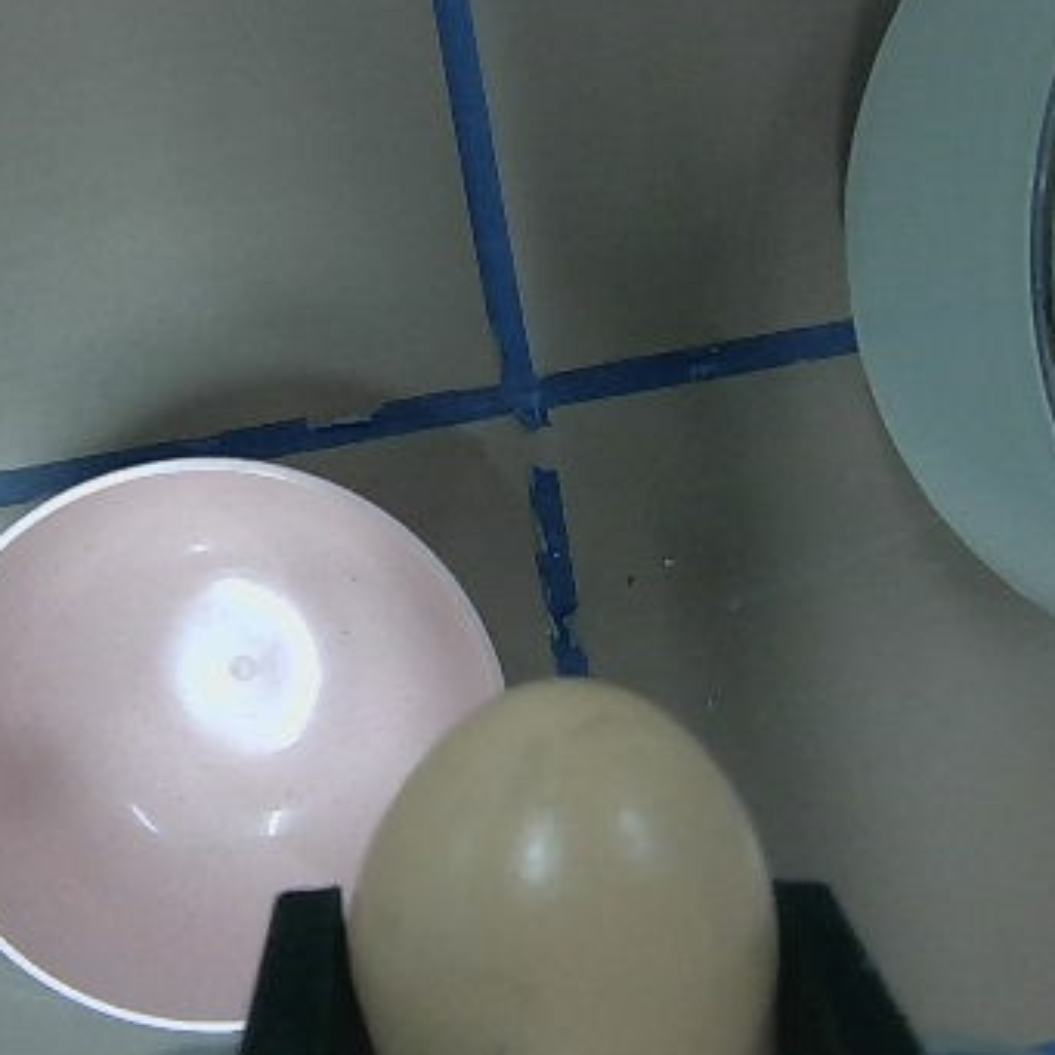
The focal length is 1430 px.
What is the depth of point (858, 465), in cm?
41.5
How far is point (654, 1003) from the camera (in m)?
0.138
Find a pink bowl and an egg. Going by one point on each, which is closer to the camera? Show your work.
Pink bowl: pixel (193, 672), depth ≈ 41.0 cm
Egg: pixel (564, 954), depth ≈ 13.8 cm
Compare the depths: 13.8 < 41.0
Closer to the camera: egg
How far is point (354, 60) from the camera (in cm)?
39.1
